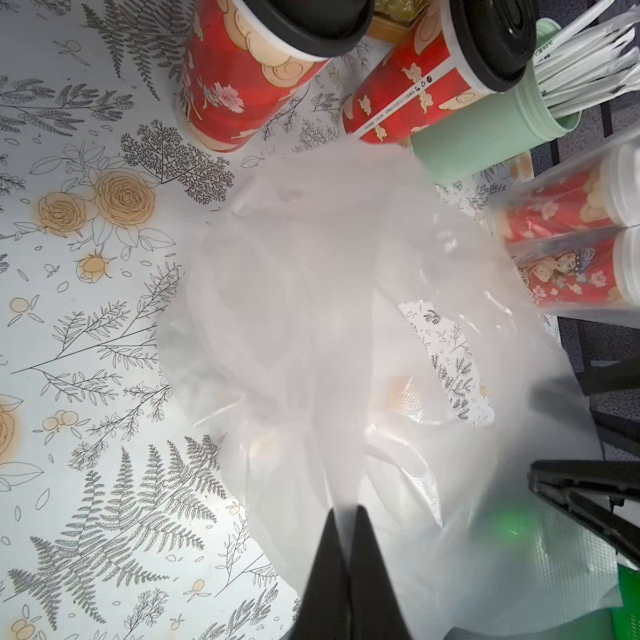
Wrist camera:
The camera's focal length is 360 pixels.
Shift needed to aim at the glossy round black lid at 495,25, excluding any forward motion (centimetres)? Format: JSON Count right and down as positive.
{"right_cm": 10.6, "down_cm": -14.5}

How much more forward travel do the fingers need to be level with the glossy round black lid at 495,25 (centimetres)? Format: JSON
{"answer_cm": 24.4}

